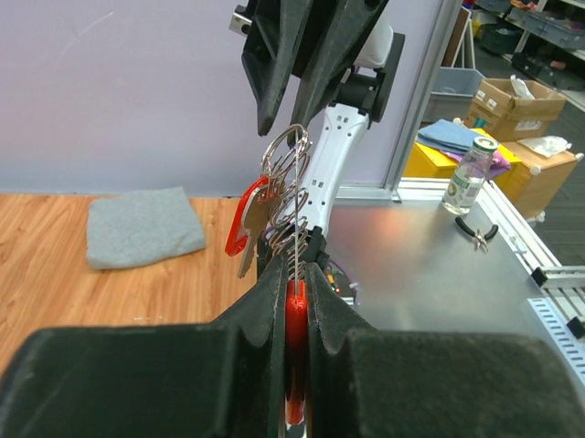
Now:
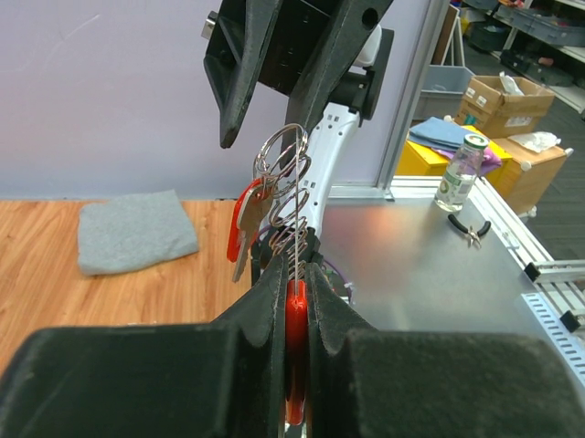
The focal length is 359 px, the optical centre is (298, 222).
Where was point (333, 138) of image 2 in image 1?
[342, 139]
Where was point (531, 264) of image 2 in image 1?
[538, 269]
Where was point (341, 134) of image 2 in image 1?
[350, 135]
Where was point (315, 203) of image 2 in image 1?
[323, 203]
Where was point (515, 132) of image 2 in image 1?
[524, 136]
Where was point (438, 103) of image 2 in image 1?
[447, 105]
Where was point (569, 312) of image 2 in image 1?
[576, 318]
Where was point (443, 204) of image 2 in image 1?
[451, 207]
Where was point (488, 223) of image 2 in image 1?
[496, 226]
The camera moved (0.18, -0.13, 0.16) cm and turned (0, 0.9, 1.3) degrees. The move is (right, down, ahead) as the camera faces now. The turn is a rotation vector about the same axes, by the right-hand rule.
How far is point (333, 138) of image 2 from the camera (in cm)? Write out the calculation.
Same point in image 1: (342, 139)
Lens distortion: small
Corrected for the turn = (342, 139) rotated by (0, -0.9, -1.3) degrees = (334, 138)
Parallax in x = 334 - 333 = 1 px, too small to triangulate
Estimated depth ≈ 51.0 cm
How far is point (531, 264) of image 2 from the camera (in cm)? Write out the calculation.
Same point in image 1: (538, 269)
Lens distortion: small
Corrected for the turn = (538, 269) rotated by (0, -0.9, -1.3) degrees = (531, 263)
Parallax in y = 263 - 264 = -1 px, too small to triangulate
Estimated depth ≈ 67.5 cm
